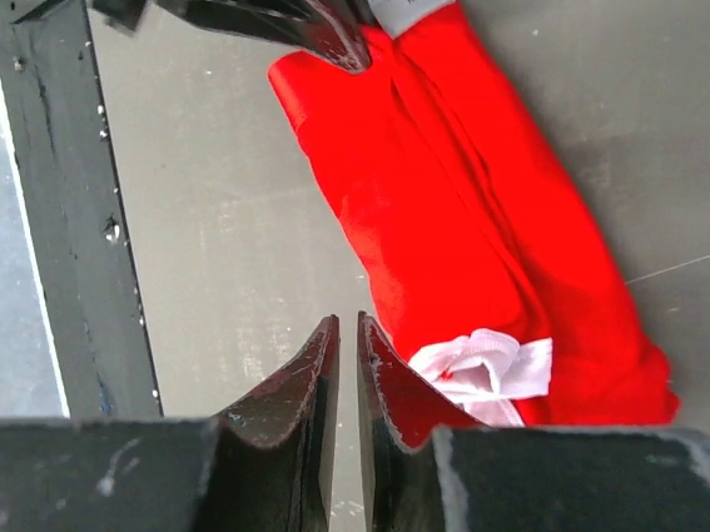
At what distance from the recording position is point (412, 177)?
203mm

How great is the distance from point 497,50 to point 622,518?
20.2 centimetres

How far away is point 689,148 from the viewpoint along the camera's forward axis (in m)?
0.17

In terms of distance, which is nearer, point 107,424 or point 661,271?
point 107,424

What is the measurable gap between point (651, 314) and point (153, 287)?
29.6 centimetres

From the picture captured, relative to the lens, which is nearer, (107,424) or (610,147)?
(107,424)

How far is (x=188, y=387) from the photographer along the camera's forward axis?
1.105 feet

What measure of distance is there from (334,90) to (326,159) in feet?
0.10

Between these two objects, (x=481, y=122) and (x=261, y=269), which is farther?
(x=261, y=269)

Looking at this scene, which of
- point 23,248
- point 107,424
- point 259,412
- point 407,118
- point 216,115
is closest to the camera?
point 107,424

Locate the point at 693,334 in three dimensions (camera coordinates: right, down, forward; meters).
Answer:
(0.126, 0.026, 0.180)

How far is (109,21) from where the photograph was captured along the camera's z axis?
0.16 m

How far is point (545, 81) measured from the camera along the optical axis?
0.628 feet

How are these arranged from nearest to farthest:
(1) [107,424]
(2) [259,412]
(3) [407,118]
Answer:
(1) [107,424]
(2) [259,412]
(3) [407,118]

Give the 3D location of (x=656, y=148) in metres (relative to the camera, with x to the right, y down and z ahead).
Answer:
(0.110, -0.043, 0.176)

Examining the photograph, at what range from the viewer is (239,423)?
73mm

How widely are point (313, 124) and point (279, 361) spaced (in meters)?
0.14

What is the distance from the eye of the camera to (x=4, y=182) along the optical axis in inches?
16.03

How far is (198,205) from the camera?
0.994ft

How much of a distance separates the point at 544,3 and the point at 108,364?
0.37 m

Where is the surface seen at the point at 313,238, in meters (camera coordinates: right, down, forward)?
(-0.022, -0.015, 0.262)

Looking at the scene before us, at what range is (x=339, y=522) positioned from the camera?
286mm

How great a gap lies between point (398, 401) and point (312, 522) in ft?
0.08
